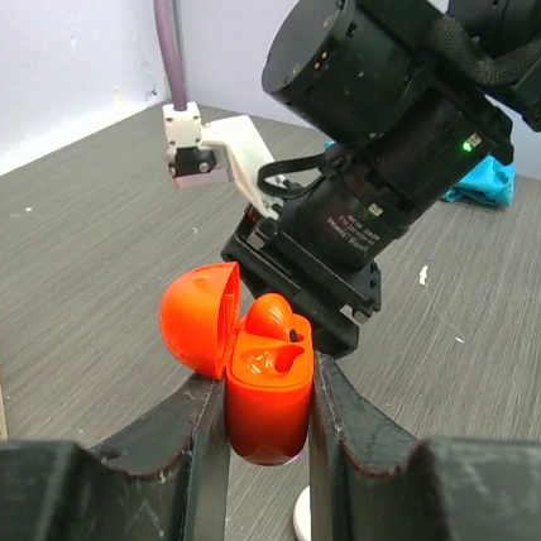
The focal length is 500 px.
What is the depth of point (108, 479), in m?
0.04
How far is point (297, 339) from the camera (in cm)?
13.1
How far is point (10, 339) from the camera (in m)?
0.42
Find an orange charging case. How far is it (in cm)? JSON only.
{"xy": [261, 353], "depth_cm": 12.1}
